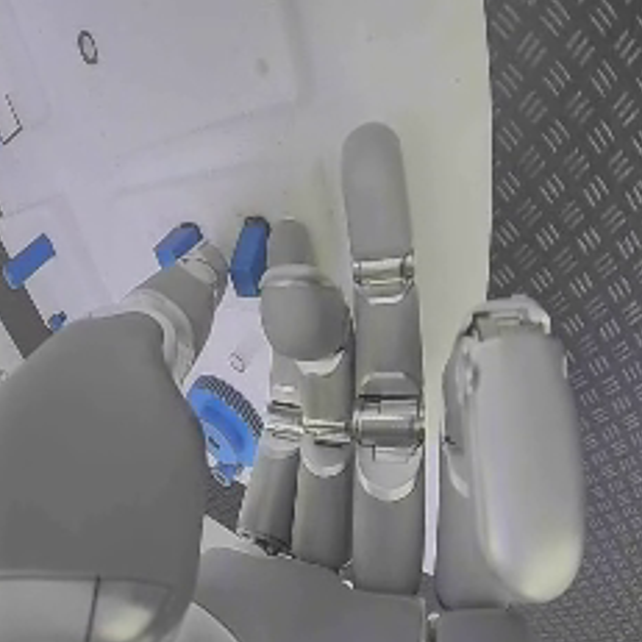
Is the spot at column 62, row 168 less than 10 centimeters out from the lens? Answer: Nope.
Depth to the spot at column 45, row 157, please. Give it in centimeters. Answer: 17.8 centimeters.
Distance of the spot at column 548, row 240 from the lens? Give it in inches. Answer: 4.1 inches.
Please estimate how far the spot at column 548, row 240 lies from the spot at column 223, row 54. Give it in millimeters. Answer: 107 millimeters.
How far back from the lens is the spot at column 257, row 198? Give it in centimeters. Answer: 12.9 centimeters.
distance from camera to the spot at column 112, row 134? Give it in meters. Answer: 0.141 meters.
